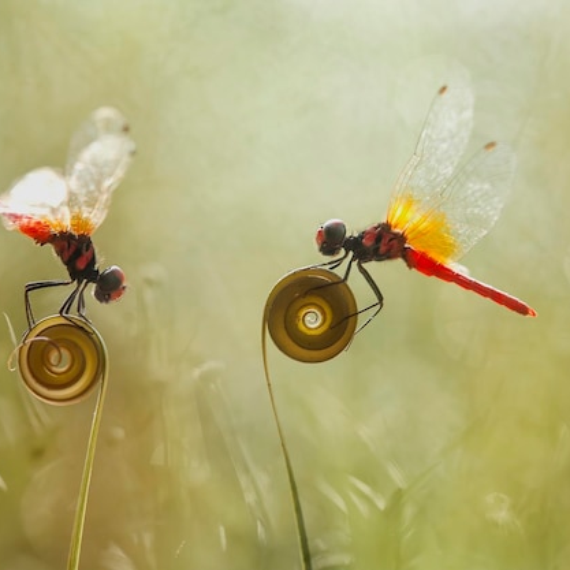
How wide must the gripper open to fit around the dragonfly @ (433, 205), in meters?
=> about 0.019 meters
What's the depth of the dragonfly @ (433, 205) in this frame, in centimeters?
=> about 9.6 centimeters
